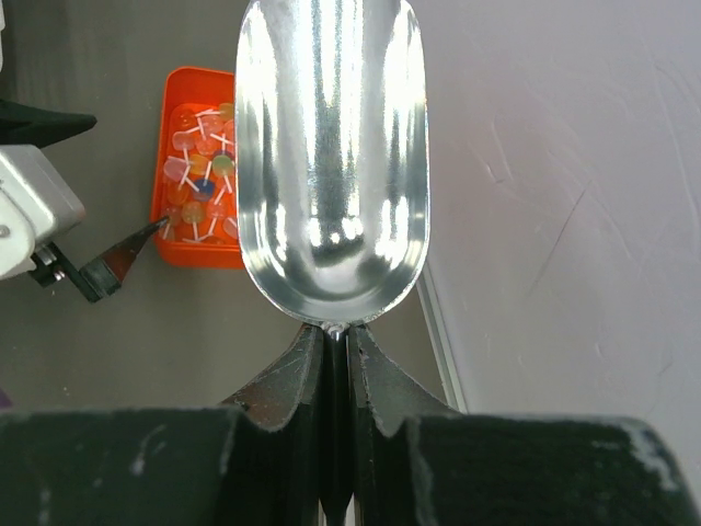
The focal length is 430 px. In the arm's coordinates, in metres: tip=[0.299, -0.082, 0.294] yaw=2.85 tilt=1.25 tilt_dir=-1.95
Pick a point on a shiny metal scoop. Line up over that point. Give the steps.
Shiny metal scoop: at (332, 125)
Where the gripper would land: (339, 324)
Gap right in the image ≈ -0.015 m
Gap up in the image ≈ 0.047 m
Image right, in the arm's axes = (cos(yaw), sin(yaw)) = (cos(2.85), sin(2.85)) = (-0.958, 0.287)
Image up, in the arm's axes = (-sin(yaw), cos(yaw)) = (-0.287, -0.958)
Move = gap right × image right + gap up × image up = -0.015 × (-0.958, 0.287) + 0.047 × (-0.287, -0.958) = (0.001, -0.049) m
Target = tip + move = (0.299, -0.082) + (0.001, -0.049) = (0.300, -0.131) m
Length of the move = √(0.001² + (-0.049)²) = 0.049 m
Lined up before moving (within 0.02 m)? 0.049 ≥ 0.02, so no
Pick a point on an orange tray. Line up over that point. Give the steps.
Orange tray: at (193, 88)
Where the gripper would land: (339, 324)
Gap right in the image ≈ -0.096 m
Gap up in the image ≈ 0.292 m
Image right, in the arm's axes = (cos(yaw), sin(yaw)) = (cos(2.85), sin(2.85)) = (-0.958, 0.287)
Image up, in the arm's axes = (-sin(yaw), cos(yaw)) = (-0.287, -0.958)
Move = gap right × image right + gap up × image up = -0.096 × (-0.958, 0.287) + 0.292 × (-0.287, -0.958) = (0.008, -0.307) m
Target = tip + move = (0.299, -0.082) + (0.008, -0.307) = (0.307, -0.389) m
Length of the move = √(0.008² + (-0.307)²) = 0.307 m
Lined up before moving (within 0.02 m)? 0.307 ≥ 0.02, so no
